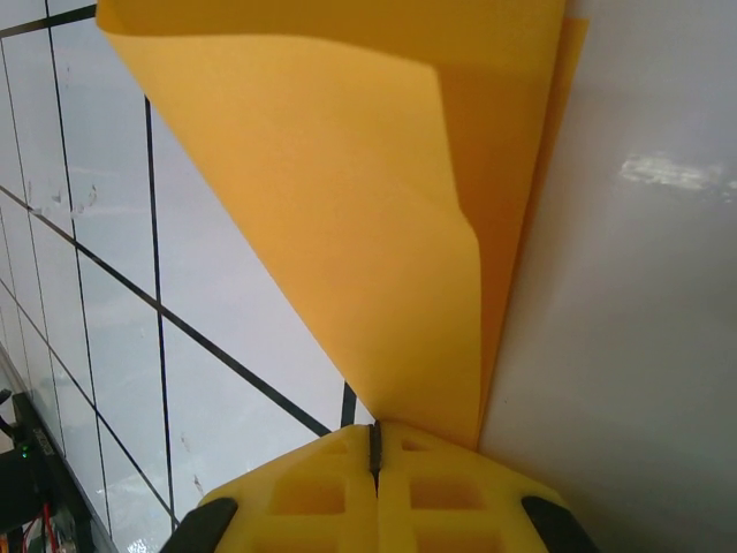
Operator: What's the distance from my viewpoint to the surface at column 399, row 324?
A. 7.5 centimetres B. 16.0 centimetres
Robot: A
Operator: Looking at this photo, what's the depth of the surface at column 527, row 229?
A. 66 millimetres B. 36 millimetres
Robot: A
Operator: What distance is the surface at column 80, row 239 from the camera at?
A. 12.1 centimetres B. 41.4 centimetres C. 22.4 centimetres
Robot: C
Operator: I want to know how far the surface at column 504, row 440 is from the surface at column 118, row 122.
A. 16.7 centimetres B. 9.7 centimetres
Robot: A
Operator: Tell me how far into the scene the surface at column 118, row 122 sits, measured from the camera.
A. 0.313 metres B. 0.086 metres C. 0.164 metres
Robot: C
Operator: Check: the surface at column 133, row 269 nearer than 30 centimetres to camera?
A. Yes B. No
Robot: A
